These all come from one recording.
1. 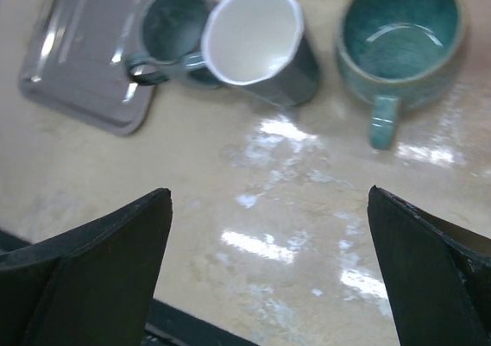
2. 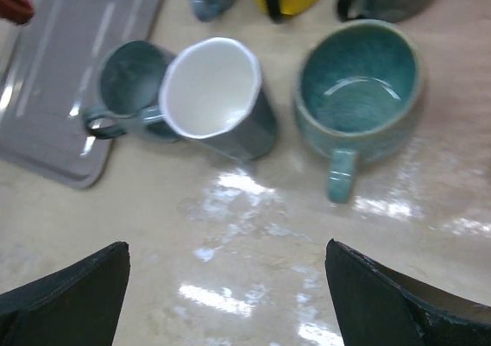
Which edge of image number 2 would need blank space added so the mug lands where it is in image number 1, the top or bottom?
bottom

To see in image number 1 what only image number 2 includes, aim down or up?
up

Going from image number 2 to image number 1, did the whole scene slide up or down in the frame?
up

